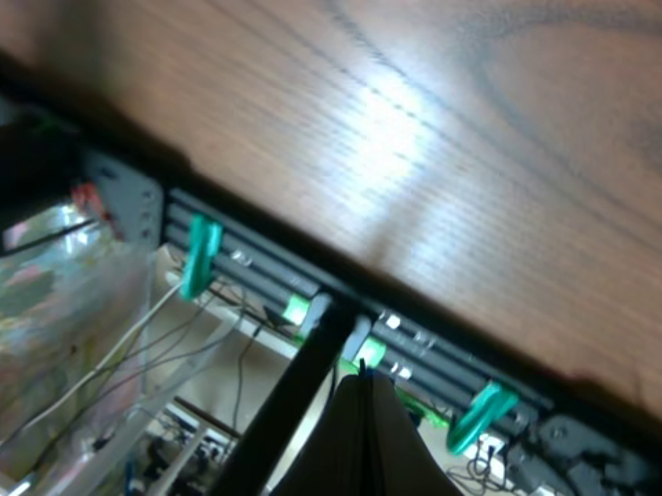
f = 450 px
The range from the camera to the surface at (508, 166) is 9.3 inches.
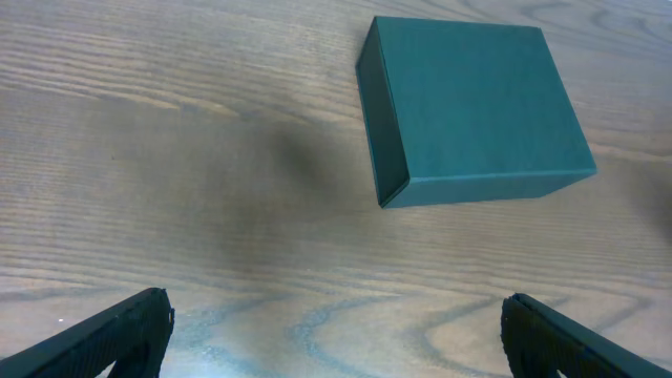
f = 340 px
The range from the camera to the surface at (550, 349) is 3.0 inches.
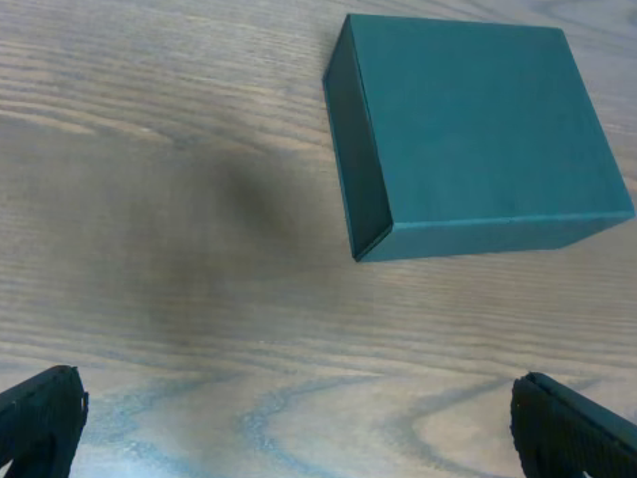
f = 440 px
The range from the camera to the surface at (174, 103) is 14.7 inches.
